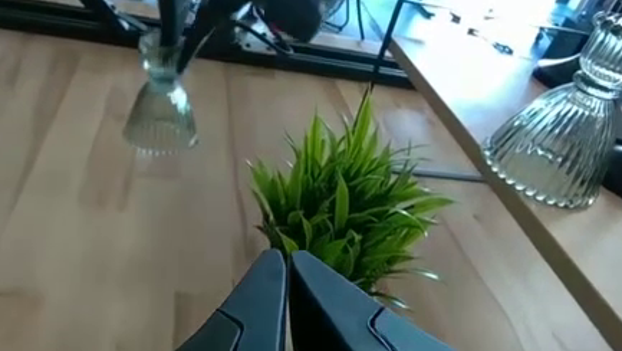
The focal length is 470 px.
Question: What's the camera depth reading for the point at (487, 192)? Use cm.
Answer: The point at (487, 192) is at a depth of 57.4cm.

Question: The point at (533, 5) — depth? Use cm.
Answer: Measured from the camera, the point at (533, 5) is 420.6cm away.

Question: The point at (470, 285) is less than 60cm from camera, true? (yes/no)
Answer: yes

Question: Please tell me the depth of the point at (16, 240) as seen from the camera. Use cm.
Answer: Seen from the camera, the point at (16, 240) lies at a depth of 32.3cm.

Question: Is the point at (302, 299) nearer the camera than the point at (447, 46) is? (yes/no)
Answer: yes

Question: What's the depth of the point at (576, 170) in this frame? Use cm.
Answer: The range from the camera to the point at (576, 170) is 27.6cm.

